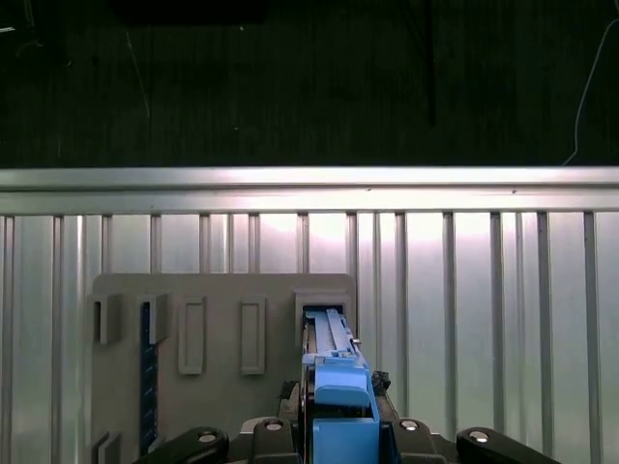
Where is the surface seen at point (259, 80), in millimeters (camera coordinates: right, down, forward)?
(-147, -456, 1118)

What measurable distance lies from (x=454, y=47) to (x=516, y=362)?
109.4 centimetres

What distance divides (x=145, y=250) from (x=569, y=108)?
130.2 centimetres

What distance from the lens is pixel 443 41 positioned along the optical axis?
1135 millimetres

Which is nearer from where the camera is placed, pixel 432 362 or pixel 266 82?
pixel 432 362

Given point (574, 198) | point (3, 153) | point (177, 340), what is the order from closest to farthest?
point (177, 340)
point (574, 198)
point (3, 153)

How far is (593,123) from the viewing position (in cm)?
114.4

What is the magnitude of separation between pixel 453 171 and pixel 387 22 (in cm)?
101.0

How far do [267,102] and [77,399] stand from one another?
968 millimetres

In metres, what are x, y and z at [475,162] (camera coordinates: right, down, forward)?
(0.490, -0.217, 1.127)

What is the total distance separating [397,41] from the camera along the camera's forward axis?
3.707 ft

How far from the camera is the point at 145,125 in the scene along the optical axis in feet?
3.65

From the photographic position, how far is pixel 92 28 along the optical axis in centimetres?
111.4

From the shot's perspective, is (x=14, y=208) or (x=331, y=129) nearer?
(x=14, y=208)

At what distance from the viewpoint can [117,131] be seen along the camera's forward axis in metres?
1.11

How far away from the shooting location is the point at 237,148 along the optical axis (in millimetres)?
1112

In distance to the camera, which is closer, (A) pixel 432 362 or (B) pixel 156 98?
(A) pixel 432 362

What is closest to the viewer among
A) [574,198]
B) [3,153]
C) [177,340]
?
[177,340]

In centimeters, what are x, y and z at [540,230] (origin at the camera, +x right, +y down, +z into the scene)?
(19.1, -0.5, 31.5)

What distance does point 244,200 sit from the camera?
309mm

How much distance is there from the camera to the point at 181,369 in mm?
287

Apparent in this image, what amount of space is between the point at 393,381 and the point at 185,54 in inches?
44.29

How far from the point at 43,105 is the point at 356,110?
0.92 meters
